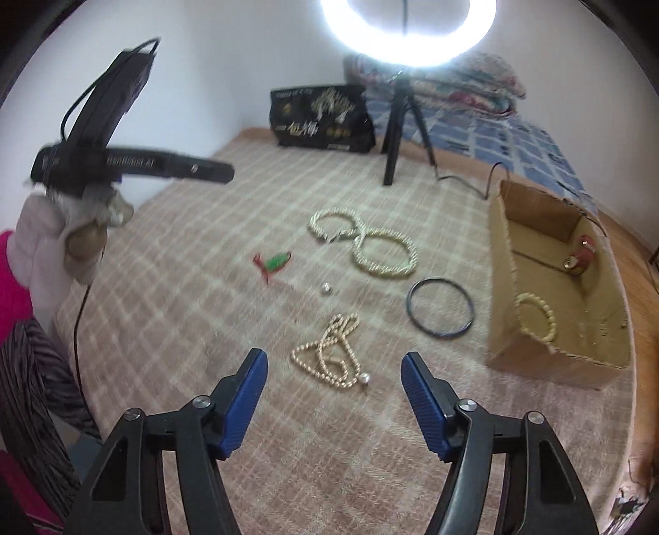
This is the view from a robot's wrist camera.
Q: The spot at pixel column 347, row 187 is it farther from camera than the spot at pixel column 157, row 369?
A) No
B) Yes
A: B) Yes
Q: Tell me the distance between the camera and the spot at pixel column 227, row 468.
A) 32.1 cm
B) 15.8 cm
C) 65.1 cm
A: B) 15.8 cm
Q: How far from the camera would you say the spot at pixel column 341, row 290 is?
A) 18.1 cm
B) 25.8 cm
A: B) 25.8 cm
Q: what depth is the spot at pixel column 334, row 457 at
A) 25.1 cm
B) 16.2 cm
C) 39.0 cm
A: B) 16.2 cm
